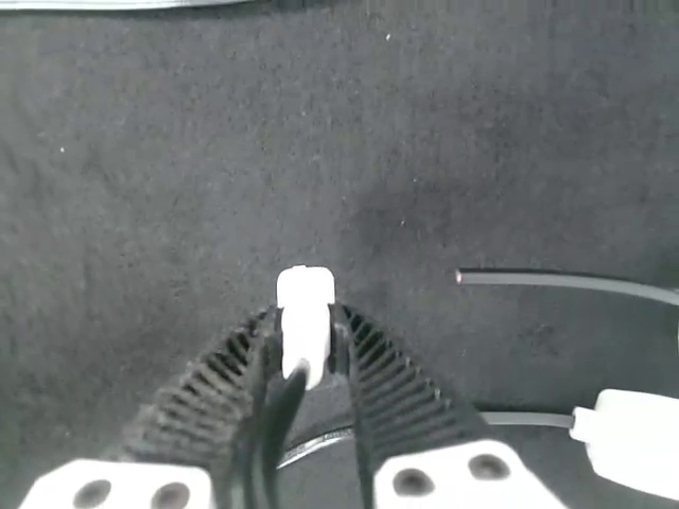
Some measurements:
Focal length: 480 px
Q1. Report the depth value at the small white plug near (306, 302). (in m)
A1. 0.122 m

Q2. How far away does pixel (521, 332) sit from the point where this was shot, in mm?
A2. 172 mm

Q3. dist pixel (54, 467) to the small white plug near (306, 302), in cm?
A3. 12.8 cm

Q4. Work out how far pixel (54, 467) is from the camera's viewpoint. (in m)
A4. 0.177 m

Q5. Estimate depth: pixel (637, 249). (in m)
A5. 0.166 m

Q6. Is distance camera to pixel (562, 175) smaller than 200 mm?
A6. Yes

